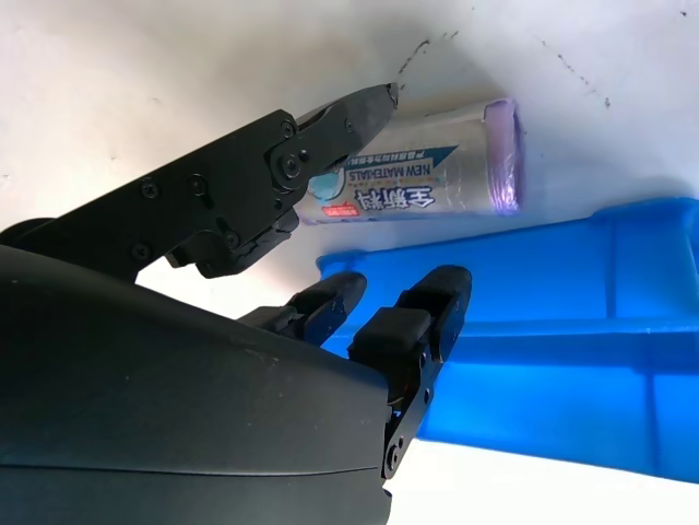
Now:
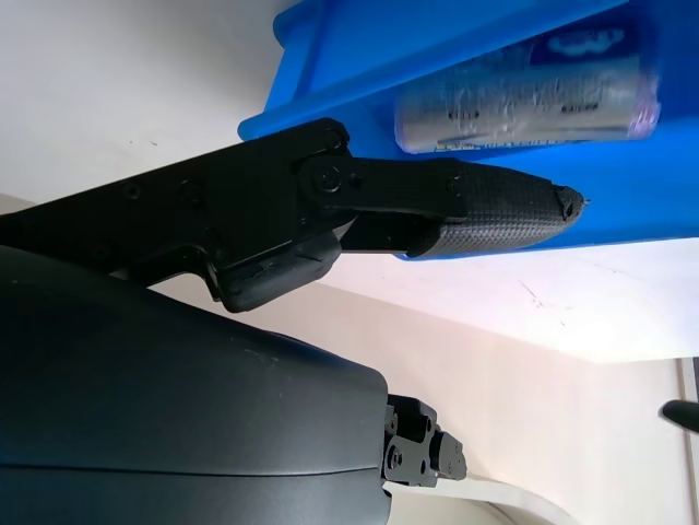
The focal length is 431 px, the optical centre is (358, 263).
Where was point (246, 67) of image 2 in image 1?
[302, 268]
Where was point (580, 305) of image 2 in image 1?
[545, 500]
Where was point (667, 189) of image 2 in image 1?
[595, 433]
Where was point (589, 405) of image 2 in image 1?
out of view
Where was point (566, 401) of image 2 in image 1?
out of view
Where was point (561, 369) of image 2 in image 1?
out of view
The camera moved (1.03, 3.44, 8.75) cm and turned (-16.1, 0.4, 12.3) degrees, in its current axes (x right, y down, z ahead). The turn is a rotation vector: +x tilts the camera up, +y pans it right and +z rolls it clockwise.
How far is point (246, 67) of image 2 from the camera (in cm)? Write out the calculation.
Match in image 1: (302, 268)
Lens distortion: small
Corrected for the turn = (302, 268) rotated by (16.1, -0.4, -12.3) degrees = (286, 158)
Shift in y = 158 - 67 = 91 px
Pixels from centre = 158 - 263 = -105 px
Depth = (focal length × move down - pixels from centre × move ahead) / shift = (431 × 3.44 - (-105) × 8.75) / 91 = (1482.64 - (-918.75)) / 91 = 2401.39 / 91 = 26.4 cm
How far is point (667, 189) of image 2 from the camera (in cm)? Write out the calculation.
Match in image 1: (595, 433)
Lens distortion: small
Corrected for the turn = (595, 433) rotated by (16.1, -0.4, -12.3) degrees = (596, 255)
Shift in x = 596 - 667 = -71 px
Pixels from centre = 596 - 358 = 238 px
Depth = (focal length × move right - pixels from centre × move ahead) / shift = (431 × 1.03 - 238 × 8.75) / (-71) = (443.93 - 2082.5) / (-71) = -1638.57 / (-71) = 23.1 cm
